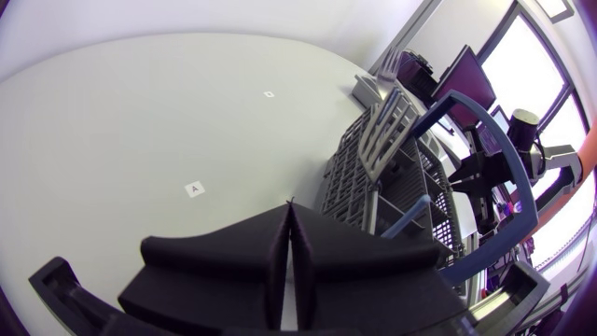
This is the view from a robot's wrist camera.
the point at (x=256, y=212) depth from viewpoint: 9 in.
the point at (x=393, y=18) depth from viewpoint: 42 in.
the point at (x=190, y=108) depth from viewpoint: 10 in.
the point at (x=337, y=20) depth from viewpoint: 30 in.
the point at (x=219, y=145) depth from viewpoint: 10 in.
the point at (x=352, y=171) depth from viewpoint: 9 in.
